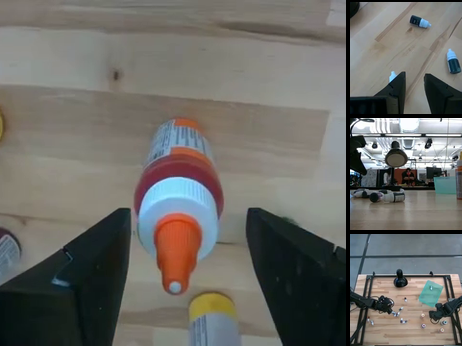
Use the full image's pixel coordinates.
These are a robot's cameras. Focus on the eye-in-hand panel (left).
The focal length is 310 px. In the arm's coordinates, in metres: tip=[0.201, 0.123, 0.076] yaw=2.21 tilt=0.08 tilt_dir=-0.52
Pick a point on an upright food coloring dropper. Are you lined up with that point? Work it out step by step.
Upright food coloring dropper: at (179, 208)
Where the gripper would land: (195, 225)
Offset right in the picture ≈ -0.006 m
Offset up in the picture ≈ 0.011 m
Picture right, in the arm's axes = (cos(yaw), sin(yaw)) = (cos(2.21), sin(2.21)) = (-0.597, 0.803)
Picture up, in the arm's axes = (-sin(yaw), cos(yaw)) = (-0.803, -0.597)
Move = offset right · picture right + offset up · picture up = -0.006 · (-0.597, 0.803) + 0.011 · (-0.803, -0.597) = (-0.005, -0.011) m
Goal = tip + move = (0.201, 0.123) + (-0.005, -0.011) = (0.196, 0.112) m
Length of the move = √((-0.005)² + (-0.011)²) = 0.012 m
Lined up (within 0.02 m)? 0.012 < 0.02, so yes
